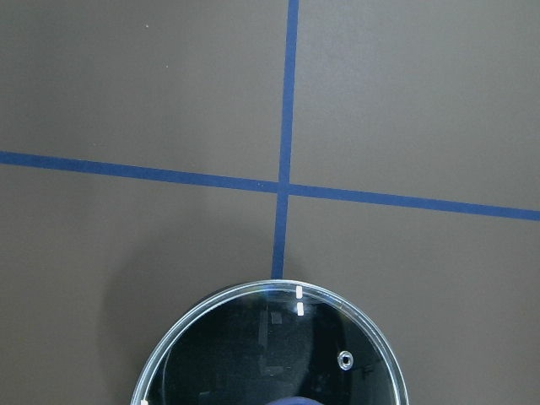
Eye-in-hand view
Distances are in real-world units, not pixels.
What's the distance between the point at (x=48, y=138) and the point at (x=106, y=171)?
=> 53 mm
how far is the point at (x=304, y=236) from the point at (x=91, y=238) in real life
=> 176 mm
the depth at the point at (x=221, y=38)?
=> 352 mm
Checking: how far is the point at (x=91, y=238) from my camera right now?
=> 316 mm
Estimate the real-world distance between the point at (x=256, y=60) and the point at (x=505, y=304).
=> 326 mm
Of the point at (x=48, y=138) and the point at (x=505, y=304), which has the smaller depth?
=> the point at (x=48, y=138)
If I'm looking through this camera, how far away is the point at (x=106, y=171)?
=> 323 mm
